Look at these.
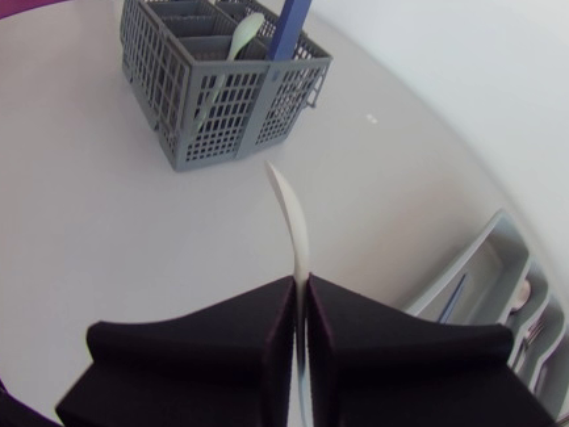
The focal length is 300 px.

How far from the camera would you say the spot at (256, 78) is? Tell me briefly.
I'd say 219 mm.
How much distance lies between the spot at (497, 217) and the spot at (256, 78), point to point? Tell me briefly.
Estimated: 355 mm.
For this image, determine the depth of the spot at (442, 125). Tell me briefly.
Its depth is about 588 mm.
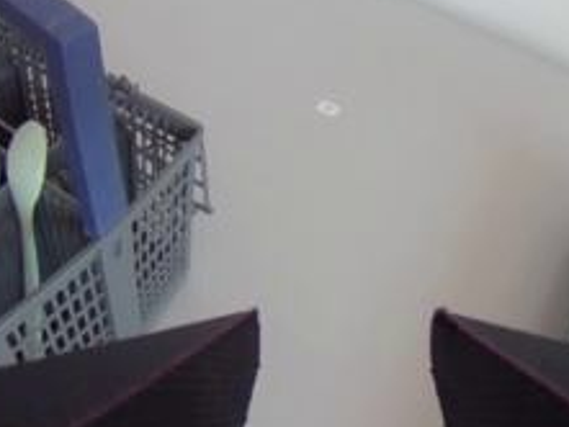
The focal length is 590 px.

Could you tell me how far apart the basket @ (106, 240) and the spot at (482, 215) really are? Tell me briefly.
About 307 mm apart.
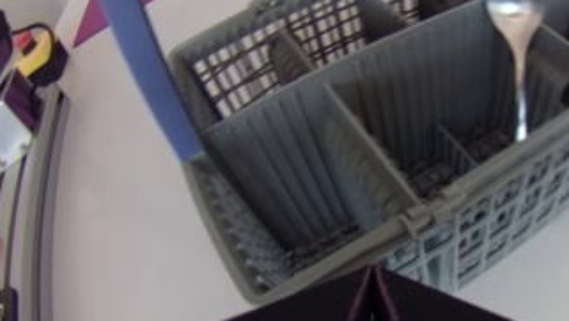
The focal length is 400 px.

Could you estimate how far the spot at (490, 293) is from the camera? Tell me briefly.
Somewhere near 190 mm.
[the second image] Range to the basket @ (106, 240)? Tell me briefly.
The depth is 231 mm.
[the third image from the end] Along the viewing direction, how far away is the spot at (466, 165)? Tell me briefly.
Estimated at 520 mm.
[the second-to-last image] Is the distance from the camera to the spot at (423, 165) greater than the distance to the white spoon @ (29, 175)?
yes
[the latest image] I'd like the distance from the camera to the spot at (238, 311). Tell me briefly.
It's roughly 234 mm from the lens.
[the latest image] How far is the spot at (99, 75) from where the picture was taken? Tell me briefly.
The spot at (99, 75) sits about 480 mm away.
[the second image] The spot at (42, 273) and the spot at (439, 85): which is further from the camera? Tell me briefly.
The farther one is the spot at (439, 85).
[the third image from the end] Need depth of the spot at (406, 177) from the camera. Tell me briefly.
Its depth is about 403 mm.
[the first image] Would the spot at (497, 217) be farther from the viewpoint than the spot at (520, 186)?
no
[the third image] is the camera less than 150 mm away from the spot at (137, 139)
no
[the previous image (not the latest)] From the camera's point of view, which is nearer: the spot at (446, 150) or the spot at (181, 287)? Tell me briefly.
The spot at (181, 287) sits closer.
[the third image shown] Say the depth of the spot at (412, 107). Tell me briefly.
Close to 202 mm.
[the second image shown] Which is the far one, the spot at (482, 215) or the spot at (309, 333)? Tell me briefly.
The spot at (482, 215) is further away.
